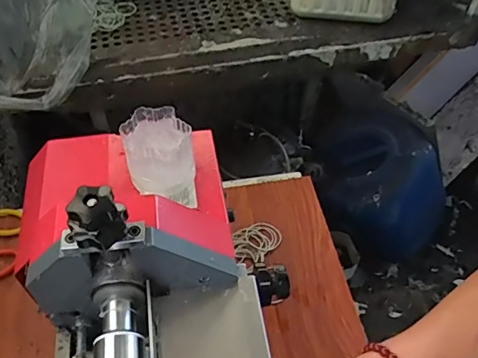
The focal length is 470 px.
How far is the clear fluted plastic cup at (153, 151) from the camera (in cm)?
51.3
